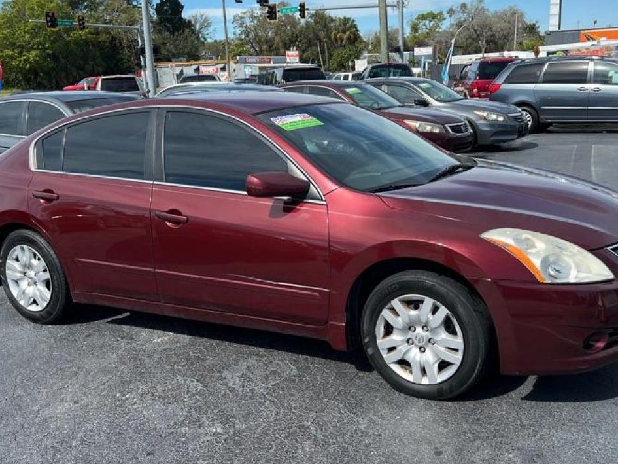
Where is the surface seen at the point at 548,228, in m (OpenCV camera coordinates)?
(1.18, -0.02, 3.49)

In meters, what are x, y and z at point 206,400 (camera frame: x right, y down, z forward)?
(-0.55, 0.92, 3.88)

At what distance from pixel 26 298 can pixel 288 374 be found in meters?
2.20

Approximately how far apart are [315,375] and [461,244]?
123 centimetres

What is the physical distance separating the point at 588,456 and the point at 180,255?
2504mm

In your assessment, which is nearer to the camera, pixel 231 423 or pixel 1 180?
pixel 231 423

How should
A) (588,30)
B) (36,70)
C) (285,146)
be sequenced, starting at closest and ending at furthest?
(285,146), (588,30), (36,70)

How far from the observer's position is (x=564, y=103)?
1668 centimetres

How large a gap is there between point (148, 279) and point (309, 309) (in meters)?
1.17

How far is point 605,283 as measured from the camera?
11.1 ft

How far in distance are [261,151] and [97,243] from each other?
1320 millimetres

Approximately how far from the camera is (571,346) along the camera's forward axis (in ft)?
11.1

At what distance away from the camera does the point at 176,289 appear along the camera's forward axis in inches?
173

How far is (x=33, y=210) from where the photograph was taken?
496cm

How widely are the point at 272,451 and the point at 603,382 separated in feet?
6.02

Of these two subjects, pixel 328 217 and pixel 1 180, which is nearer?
pixel 328 217

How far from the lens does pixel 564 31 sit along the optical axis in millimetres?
56431

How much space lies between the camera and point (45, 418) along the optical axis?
378cm

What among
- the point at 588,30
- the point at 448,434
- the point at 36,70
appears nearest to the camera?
the point at 448,434

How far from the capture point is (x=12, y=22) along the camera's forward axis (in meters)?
68.0

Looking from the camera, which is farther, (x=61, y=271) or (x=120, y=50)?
(x=120, y=50)

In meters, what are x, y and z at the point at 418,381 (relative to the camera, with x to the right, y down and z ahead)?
(0.57, 0.78, 3.70)

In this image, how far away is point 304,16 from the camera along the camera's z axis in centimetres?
3835
